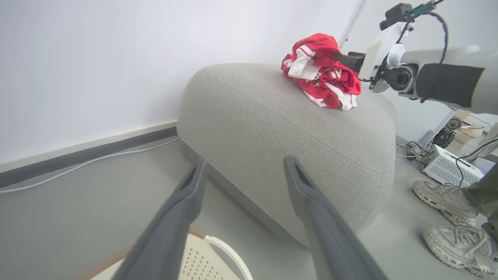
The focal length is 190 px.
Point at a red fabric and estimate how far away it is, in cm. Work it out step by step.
Location: (320, 42)
Endpoints: (299, 40), (339, 105)
Apparent size = √((339 − 299)² + (105 − 40)²) = 76 px
Real size ≈ 17.1 cm
Distance = focal length × real size ÷ apparent size = 190 × 17.1 ÷ 76 = 42.8 cm
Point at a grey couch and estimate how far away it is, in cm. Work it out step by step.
Location: (251, 121)
Endpoints: (177, 123), (391, 184)
Apparent size = √((391 − 177)² + (184 − 123)²) = 223 px
Real size ≈ 51.2 cm
Distance = focal length × real size ÷ apparent size = 190 × 51.2 ÷ 223 = 43.6 cm
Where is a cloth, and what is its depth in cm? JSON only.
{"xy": [329, 82], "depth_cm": 41.9}
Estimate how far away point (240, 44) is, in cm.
79.2
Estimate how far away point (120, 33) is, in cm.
45.3
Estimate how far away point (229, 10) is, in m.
0.638
